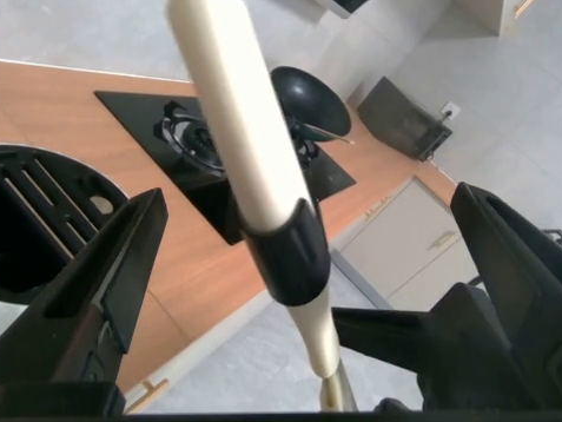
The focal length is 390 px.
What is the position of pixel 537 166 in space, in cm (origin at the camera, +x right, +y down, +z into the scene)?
(122.5, -21.1, 180.9)

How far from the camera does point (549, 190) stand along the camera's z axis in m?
1.782

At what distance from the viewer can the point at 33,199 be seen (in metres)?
0.257

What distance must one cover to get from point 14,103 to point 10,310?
50.3 cm

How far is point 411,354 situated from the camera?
0.185m

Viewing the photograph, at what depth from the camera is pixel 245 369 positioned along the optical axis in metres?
1.536

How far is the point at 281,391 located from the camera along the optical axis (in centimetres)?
158.4

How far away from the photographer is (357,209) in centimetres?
113.3

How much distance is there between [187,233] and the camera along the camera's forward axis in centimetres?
62.9

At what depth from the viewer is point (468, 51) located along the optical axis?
1.857m

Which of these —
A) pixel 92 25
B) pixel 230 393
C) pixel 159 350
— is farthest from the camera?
pixel 230 393

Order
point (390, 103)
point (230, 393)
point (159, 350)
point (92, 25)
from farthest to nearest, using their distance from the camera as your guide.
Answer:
point (390, 103)
point (230, 393)
point (92, 25)
point (159, 350)

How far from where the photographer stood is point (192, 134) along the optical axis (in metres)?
0.836

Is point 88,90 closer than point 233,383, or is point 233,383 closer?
point 88,90

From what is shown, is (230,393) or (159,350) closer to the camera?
(159,350)

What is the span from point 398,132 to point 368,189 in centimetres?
73.8

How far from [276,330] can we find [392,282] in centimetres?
65.5

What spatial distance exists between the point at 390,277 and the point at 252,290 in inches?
58.49

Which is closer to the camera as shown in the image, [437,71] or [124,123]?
[124,123]

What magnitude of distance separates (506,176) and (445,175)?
289 mm

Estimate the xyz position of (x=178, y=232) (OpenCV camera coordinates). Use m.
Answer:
(-0.165, 0.035, 0.613)

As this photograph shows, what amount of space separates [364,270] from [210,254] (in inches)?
60.59

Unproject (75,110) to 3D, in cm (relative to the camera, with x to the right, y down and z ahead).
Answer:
(-36.2, -17.8, 67.3)
